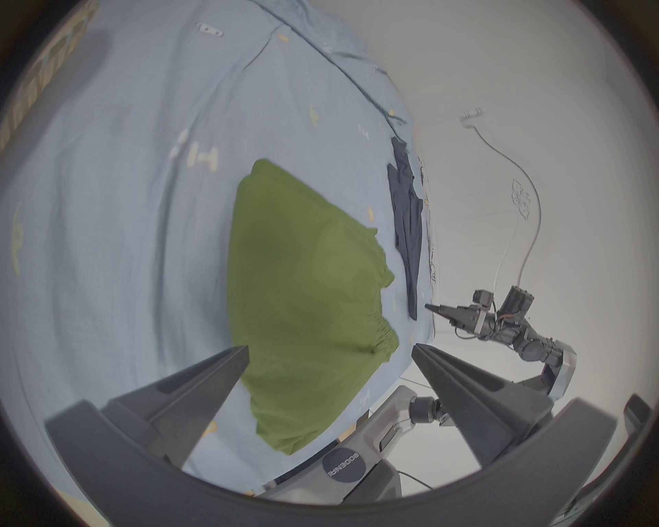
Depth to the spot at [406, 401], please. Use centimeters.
41.7 cm

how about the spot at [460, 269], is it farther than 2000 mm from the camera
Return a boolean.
false

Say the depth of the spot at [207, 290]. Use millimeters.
133 mm

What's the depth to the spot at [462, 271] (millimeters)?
785 mm

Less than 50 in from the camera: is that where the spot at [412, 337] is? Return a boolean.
true

